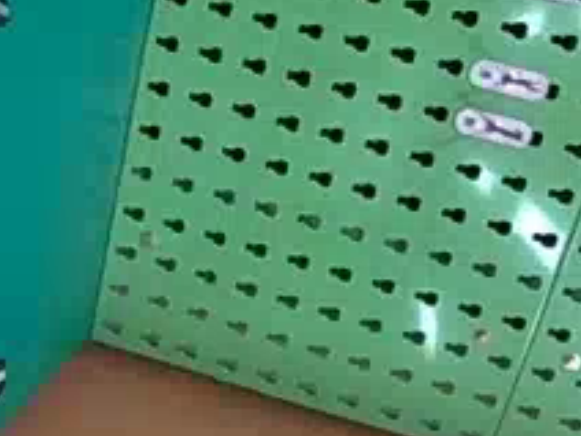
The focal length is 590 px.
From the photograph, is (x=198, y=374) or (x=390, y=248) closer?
(x=390, y=248)

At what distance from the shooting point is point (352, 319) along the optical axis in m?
0.70

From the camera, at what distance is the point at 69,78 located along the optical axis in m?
0.51

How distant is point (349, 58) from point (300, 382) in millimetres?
386

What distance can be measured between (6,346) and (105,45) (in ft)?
0.98

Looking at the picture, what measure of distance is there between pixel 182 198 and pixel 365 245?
216mm

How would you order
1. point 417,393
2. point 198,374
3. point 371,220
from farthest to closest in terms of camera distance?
point 198,374, point 417,393, point 371,220

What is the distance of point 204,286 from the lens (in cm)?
70.8

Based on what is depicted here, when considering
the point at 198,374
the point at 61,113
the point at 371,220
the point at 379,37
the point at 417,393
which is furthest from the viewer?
the point at 198,374

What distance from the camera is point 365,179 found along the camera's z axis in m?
0.65

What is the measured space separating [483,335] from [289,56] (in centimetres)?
37.9

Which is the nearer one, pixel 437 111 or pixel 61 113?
pixel 61 113

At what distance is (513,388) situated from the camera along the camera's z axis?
0.69 metres

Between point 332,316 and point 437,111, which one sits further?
point 332,316

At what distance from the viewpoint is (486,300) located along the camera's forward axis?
667 millimetres

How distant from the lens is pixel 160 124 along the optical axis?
2.170ft

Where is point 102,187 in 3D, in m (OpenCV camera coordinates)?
(-0.208, -0.034, 0.648)

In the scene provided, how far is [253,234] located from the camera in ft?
2.24

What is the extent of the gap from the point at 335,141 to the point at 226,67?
0.480 ft

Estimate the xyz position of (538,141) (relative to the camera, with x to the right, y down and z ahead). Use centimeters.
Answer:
(25.8, -8.1, 62.2)

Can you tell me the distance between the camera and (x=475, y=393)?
0.70m

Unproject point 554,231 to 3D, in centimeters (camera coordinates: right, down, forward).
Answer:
(28.0, 1.4, 63.6)

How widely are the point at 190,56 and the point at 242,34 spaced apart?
0.06 m
